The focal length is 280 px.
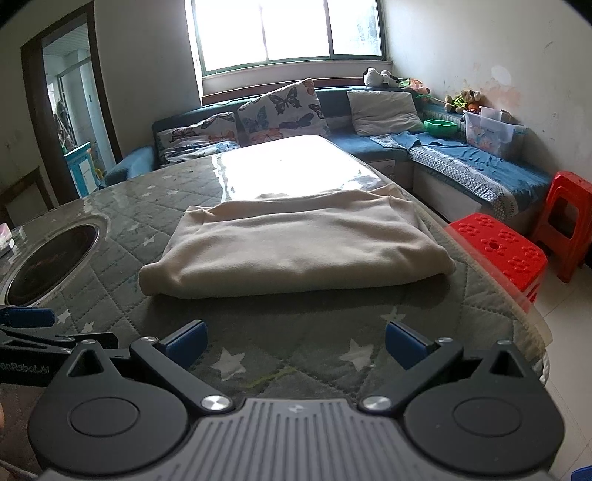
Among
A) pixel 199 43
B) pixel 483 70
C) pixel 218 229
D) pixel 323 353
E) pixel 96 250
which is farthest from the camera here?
pixel 199 43

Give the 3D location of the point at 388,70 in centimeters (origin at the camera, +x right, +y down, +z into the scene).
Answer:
(102.4, -208.2, 243.2)

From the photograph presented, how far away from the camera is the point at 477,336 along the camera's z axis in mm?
167

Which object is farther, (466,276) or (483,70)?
(483,70)

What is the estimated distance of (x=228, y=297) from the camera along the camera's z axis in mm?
229

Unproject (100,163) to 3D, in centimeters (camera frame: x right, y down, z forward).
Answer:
(-295.3, -142.1, 323.0)

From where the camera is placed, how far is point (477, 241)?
568mm

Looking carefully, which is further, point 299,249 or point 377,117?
point 377,117

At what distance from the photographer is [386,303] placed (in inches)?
8.14

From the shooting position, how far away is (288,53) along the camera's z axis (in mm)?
2297

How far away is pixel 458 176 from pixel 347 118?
1.120 metres

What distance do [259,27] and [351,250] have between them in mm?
2991

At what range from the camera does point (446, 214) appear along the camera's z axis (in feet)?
4.661

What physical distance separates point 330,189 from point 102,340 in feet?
1.085

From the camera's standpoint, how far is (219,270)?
0.710 ft

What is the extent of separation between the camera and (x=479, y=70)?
1.369 metres

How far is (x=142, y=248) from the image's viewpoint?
313 mm

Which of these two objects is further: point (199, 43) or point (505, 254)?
point (199, 43)

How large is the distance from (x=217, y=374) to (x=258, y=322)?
2.05 inches

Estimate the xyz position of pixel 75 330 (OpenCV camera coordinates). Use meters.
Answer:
(-0.222, 0.074, 0.205)

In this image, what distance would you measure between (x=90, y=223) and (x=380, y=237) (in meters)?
0.515

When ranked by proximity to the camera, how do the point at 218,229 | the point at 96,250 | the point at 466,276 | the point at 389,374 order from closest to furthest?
the point at 389,374 → the point at 466,276 → the point at 218,229 → the point at 96,250

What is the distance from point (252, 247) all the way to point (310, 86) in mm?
1988
